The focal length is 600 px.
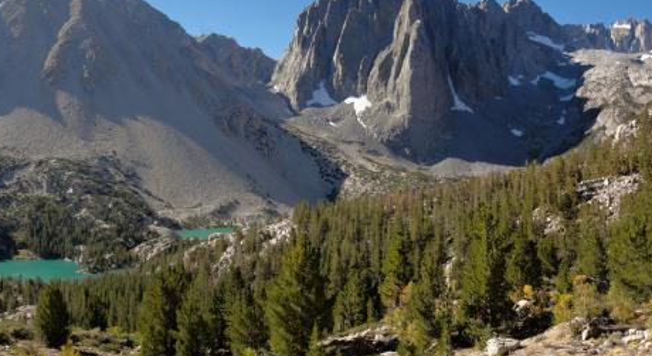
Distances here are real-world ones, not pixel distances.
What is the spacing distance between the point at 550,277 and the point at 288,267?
37421 millimetres

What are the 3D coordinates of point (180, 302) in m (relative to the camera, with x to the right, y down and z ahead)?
(-13.63, 11.69, 56.21)

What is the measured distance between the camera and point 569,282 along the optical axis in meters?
53.1

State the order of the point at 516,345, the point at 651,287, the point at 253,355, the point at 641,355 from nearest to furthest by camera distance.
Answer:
the point at 641,355
the point at 516,345
the point at 651,287
the point at 253,355

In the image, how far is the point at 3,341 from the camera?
54.8 meters

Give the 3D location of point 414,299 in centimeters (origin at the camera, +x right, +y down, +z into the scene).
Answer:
(559, 773, 3826)

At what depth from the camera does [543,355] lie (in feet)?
86.5

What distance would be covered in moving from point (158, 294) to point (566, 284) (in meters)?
34.4

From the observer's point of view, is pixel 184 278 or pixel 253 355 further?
pixel 184 278

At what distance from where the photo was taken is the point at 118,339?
227 feet

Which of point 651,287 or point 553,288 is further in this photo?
point 553,288

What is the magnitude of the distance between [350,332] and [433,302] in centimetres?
1102

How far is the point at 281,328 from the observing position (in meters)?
39.5

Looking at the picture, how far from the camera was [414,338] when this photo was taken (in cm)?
3730

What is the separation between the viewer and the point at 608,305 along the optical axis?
114ft

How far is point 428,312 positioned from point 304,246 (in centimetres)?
964

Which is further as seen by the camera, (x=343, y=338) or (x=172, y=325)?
(x=172, y=325)

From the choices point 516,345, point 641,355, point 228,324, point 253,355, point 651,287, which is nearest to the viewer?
point 641,355

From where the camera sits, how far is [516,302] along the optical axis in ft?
142

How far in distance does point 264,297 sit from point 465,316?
30.6 meters

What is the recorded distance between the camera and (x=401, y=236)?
7941 cm

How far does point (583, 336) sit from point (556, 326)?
365 centimetres

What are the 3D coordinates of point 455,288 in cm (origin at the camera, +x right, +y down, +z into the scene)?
(1327, 1134, 6197)
